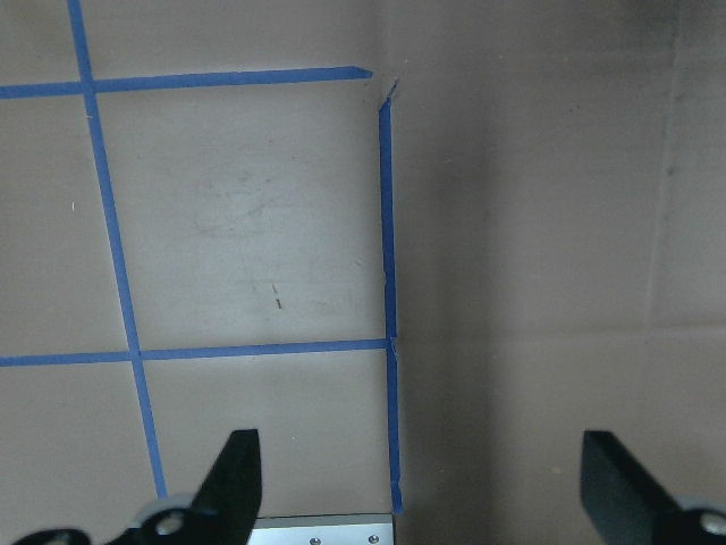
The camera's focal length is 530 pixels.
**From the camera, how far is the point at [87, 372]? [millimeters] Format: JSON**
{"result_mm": 495}

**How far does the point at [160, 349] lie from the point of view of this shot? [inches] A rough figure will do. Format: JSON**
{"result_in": 19}

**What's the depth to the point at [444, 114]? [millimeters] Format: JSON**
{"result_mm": 433}

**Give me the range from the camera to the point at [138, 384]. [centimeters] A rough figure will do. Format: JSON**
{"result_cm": 50}

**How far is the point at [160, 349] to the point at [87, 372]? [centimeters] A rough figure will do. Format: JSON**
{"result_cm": 7}

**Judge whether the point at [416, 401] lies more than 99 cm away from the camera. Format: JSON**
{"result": false}

